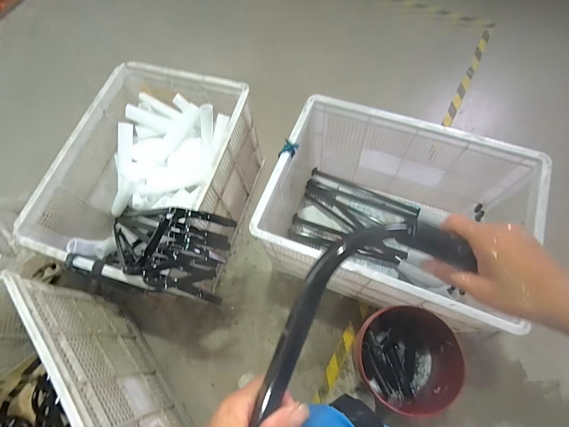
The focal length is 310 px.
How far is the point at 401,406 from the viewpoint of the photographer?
42.29 inches

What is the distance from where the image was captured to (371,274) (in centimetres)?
88.6

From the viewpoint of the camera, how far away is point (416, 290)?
863 mm

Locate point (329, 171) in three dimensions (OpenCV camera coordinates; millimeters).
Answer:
(224, -208, 1556)

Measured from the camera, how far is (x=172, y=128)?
4.509 ft

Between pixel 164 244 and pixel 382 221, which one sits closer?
pixel 164 244

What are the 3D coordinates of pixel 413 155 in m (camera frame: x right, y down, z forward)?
(0.512, -0.232, 1.244)

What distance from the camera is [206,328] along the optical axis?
4.573 ft

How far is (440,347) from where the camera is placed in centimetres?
114.3

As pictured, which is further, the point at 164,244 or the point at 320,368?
the point at 320,368

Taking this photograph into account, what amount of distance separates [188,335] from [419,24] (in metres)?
2.46

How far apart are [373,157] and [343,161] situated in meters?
0.14

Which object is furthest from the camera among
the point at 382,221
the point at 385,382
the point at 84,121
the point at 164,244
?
the point at 382,221

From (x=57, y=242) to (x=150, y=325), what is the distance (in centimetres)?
50.9

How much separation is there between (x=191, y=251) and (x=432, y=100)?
1675mm

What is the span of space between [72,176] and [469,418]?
1803 mm

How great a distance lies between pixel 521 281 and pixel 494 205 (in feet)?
3.75

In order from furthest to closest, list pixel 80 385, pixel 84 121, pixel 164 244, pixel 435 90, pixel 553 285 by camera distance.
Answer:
pixel 435 90
pixel 84 121
pixel 164 244
pixel 80 385
pixel 553 285

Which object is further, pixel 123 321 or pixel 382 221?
pixel 382 221

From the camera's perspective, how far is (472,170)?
3.842 feet

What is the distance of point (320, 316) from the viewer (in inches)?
53.13

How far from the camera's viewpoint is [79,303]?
3.616 ft

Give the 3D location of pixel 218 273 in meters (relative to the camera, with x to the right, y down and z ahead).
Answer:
(-0.311, 0.286, 1.482)
